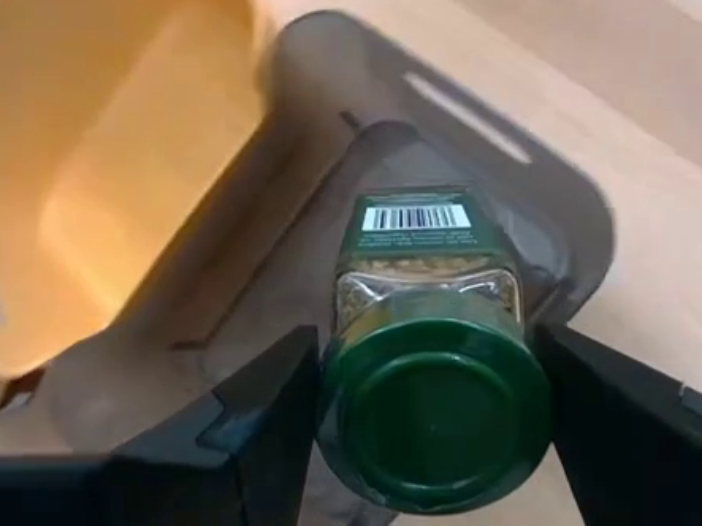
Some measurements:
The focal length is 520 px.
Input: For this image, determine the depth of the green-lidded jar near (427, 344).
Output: 8.8 cm
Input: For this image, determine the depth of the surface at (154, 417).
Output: 29.7 cm
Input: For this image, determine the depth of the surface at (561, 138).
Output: 23.1 cm
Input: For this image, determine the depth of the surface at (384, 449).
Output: 9.1 cm
